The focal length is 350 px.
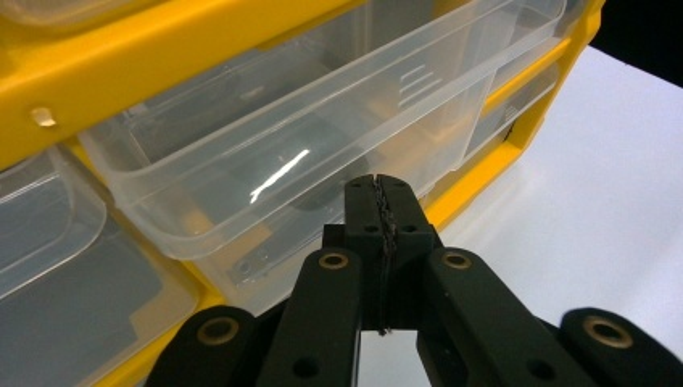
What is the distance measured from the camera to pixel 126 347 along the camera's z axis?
11.4 cm

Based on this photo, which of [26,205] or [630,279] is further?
[630,279]

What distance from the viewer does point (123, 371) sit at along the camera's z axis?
0.376ft

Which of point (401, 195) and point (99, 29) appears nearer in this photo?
point (99, 29)

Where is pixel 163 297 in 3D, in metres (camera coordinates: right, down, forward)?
(-0.058, 0.034, 0.113)

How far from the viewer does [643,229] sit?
10.49 inches

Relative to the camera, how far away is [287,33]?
0.250ft

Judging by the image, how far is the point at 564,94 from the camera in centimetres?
35.0

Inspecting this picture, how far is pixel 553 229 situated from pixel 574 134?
110mm

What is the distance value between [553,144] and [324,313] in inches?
12.90

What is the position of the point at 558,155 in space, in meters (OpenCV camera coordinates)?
(0.192, -0.034, 0.308)

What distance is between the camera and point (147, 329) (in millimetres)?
116

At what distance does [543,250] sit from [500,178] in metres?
0.069

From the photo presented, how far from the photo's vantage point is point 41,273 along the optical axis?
0.061 m

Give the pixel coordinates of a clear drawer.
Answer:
(322, 121)

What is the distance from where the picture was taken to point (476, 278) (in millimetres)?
70

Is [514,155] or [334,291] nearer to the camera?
[334,291]

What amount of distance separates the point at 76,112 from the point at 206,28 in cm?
2.6
